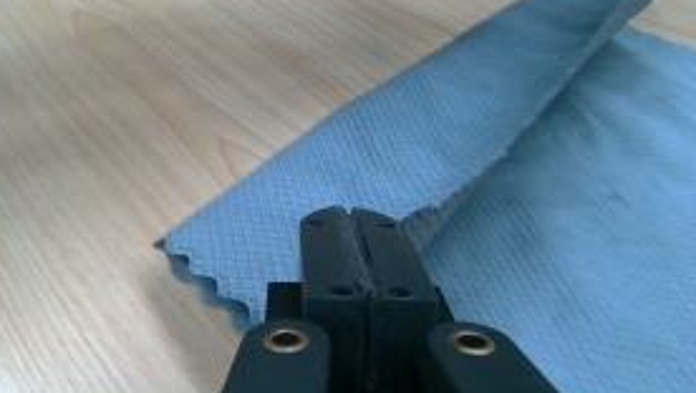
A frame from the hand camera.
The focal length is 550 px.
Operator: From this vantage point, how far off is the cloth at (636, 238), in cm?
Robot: About 18.9 centimetres
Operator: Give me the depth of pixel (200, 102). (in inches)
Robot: About 9.0 inches
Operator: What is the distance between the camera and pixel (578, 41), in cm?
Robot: About 25.8 centimetres
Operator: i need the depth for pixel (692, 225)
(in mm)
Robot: About 194 millimetres
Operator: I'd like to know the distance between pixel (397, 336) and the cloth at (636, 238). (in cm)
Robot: About 14.2 centimetres
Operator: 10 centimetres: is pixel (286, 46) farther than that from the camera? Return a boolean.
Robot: True
